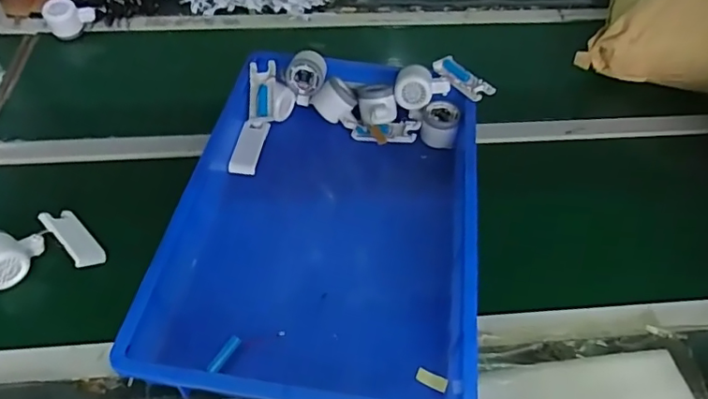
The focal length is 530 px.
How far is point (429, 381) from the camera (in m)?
0.592
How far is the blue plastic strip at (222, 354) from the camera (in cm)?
59.5
